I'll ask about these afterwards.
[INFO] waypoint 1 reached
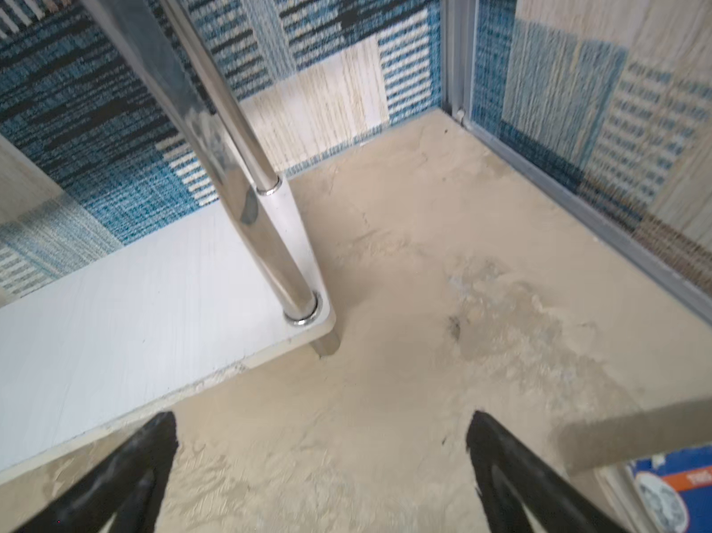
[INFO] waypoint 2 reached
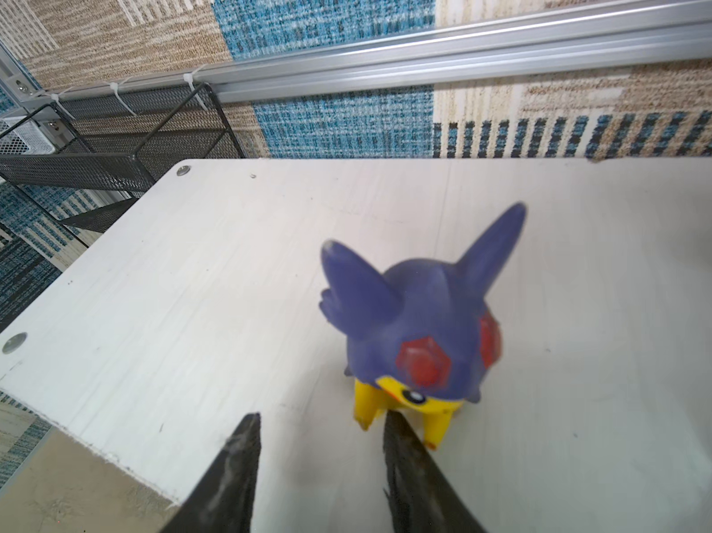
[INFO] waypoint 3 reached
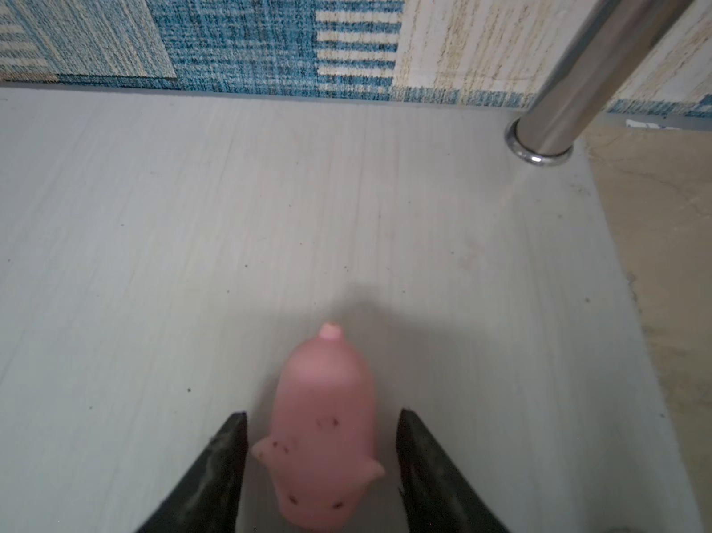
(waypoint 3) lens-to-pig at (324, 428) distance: 7.8 centimeters
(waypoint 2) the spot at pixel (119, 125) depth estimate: 39.3 centimeters
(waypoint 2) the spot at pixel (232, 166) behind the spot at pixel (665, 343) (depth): 12.7 centimeters
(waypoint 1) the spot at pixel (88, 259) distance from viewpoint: 44.4 centimeters
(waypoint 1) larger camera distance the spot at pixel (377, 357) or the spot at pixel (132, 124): The spot at pixel (132, 124)
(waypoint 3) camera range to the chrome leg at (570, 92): 13.0 centimeters
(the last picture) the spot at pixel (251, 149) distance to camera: 14.7 centimeters
